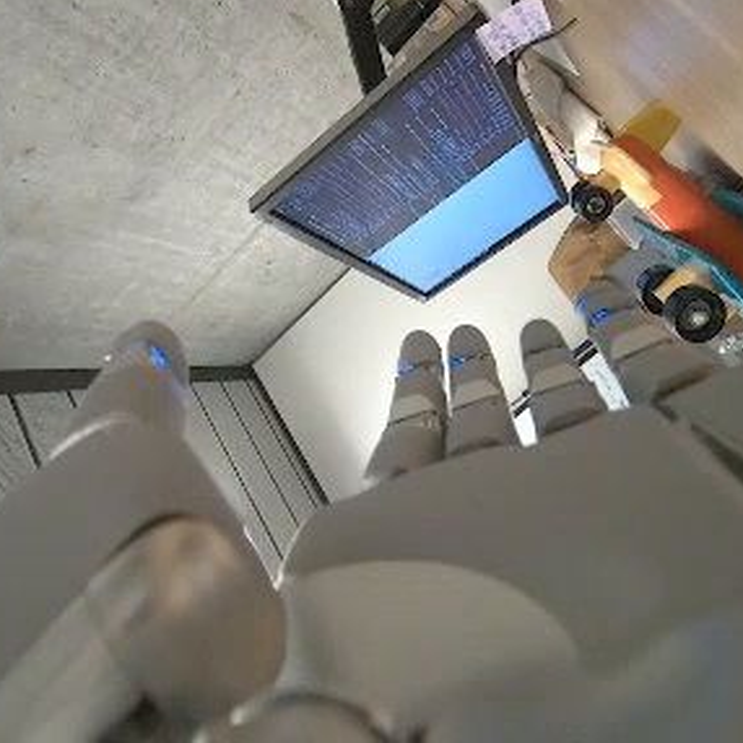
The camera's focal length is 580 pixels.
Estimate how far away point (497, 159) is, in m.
0.91
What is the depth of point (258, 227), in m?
1.94
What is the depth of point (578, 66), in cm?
84.6
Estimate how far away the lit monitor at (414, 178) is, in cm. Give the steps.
True size ≈ 35.8 cm
Edge pixels: (317, 245), (523, 105)
Size in the image = √((523 − 317)² + (245 − 105)²) = 249 px
Depth = focal length × true size / size in the image = 580 × 35.8 / 249 = 83.4 cm
